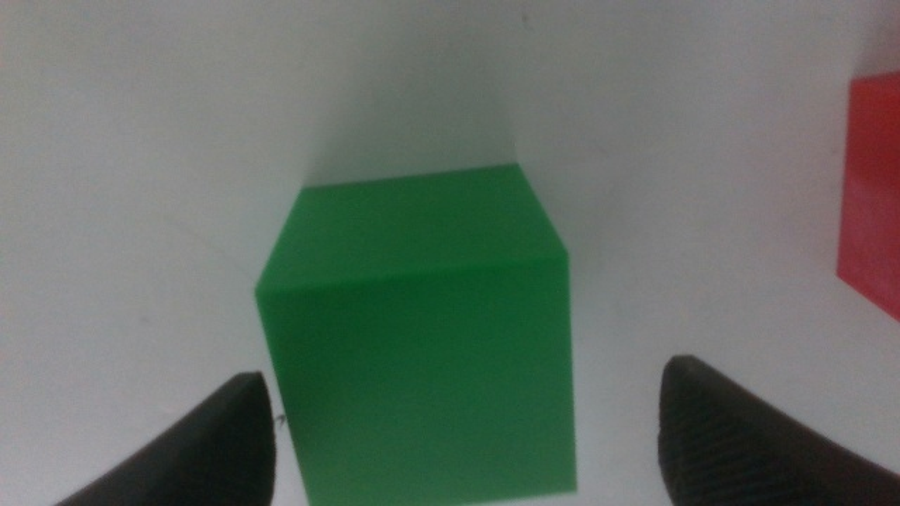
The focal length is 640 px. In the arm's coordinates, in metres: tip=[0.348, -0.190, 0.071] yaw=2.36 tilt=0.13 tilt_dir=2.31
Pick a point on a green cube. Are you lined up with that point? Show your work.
Green cube: at (414, 286)
Where the gripper would land: (471, 418)
Gap right in the image ≈ -0.010 m
Gap up in the image ≈ 0.031 m
Image right, in the arm's axes = (cos(yaw), sin(yaw)) = (cos(2.36), sin(2.36)) = (-0.710, 0.704)
Image up, in the arm's axes = (-sin(yaw), cos(yaw)) = (-0.704, -0.710)
Move = gap right × image right + gap up × image up = -0.010 × (-0.710, 0.704) + 0.031 × (-0.704, -0.710) = (-0.015, -0.029) m
Target = tip + move = (0.348, -0.190) + (-0.015, -0.029) = (0.333, -0.219) m
Length of the move = √((-0.015)² + (-0.029)²) = 0.033 m
Lined up (within 0.02 m)? 0.033 ≥ 0.02, so no
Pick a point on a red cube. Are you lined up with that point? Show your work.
Red cube: at (869, 212)
Where the gripper would land: (471, 418)
Gap right in the image ≈ 0.097 m
Gap up in the image ≈ 0.024 m
Image right, in the arm's axes = (cos(yaw), sin(yaw)) = (cos(2.36), sin(2.36)) = (-0.710, 0.704)
Image up, in the arm's axes = (-sin(yaw), cos(yaw)) = (-0.704, -0.710)
Move = gap right × image right + gap up × image up = 0.097 × (-0.710, 0.704) + 0.024 × (-0.704, -0.710) = (-0.086, 0.051) m
Target = tip + move = (0.348, -0.190) + (-0.086, 0.051) = (0.262, -0.139) m
Length of the move = √((-0.086)² + 0.051²) = 0.100 m
Lined up (within 0.02 m)? 0.100 ≥ 0.02, so no
